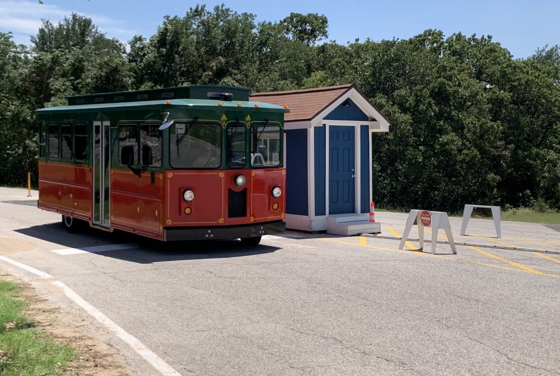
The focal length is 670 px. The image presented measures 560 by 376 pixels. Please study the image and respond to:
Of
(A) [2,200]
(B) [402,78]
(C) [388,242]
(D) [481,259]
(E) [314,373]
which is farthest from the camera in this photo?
(B) [402,78]

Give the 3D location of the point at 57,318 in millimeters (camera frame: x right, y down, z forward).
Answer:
(-2476, 1449, 7391)

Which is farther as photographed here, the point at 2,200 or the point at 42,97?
the point at 42,97

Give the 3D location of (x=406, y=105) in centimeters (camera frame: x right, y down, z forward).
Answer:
(639, -416, 3372)

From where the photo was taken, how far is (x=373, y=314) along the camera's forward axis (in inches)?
304

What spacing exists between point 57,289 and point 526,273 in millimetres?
7031

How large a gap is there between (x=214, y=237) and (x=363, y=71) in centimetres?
2579

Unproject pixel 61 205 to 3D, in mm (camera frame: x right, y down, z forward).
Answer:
(-4923, 404, 14984)

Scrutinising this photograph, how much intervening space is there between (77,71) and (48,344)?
3504 cm

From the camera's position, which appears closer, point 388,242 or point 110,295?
point 110,295

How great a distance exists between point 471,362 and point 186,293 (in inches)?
163

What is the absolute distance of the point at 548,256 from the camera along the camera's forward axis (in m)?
12.3

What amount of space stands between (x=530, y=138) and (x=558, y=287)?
29.4m

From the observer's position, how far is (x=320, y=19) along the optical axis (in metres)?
71.1

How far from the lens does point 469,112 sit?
111 feet

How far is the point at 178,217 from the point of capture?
1163cm

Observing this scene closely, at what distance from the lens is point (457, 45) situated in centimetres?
3953

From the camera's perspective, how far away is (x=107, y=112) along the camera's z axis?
1313 cm

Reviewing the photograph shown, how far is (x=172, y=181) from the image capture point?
1157 centimetres

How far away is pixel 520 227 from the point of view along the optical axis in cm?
1903

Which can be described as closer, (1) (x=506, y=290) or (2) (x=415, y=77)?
(1) (x=506, y=290)

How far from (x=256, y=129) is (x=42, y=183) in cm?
634

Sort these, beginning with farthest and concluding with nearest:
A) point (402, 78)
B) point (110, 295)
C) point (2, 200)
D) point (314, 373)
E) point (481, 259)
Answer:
1. point (402, 78)
2. point (2, 200)
3. point (481, 259)
4. point (110, 295)
5. point (314, 373)
